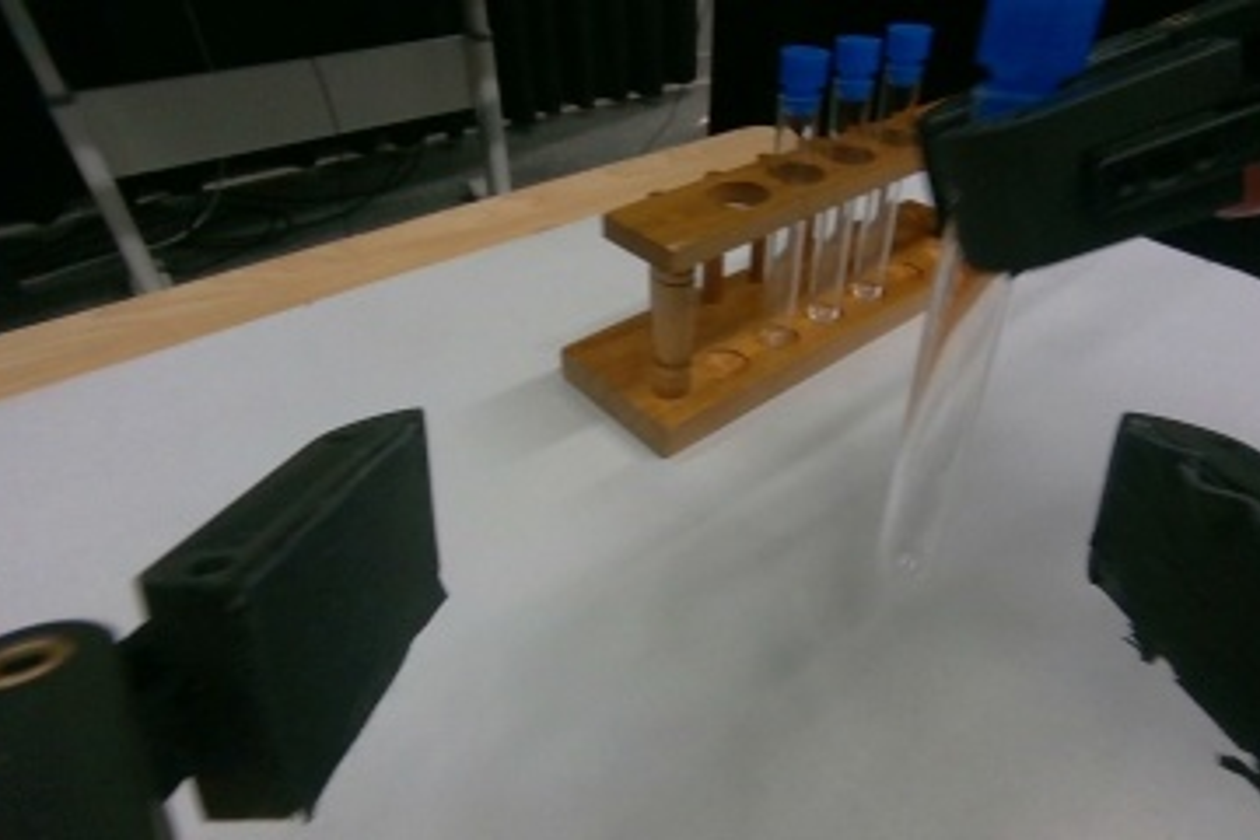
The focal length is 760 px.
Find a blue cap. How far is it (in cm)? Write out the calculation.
Pixel: (1034, 43)
Opposite edges: (978, 59), (1086, 59)
Size in the image = 1086 − 978 = 108 px
True size ≈ 1.6 cm
Depth = focal length × true size / size in the image = 760 × 1.6 / 108 = 11.3 cm
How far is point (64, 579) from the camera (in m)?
0.234
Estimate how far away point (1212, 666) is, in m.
0.074
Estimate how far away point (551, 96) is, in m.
2.282
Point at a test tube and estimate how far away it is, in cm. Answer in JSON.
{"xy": [803, 61], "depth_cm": 25.6}
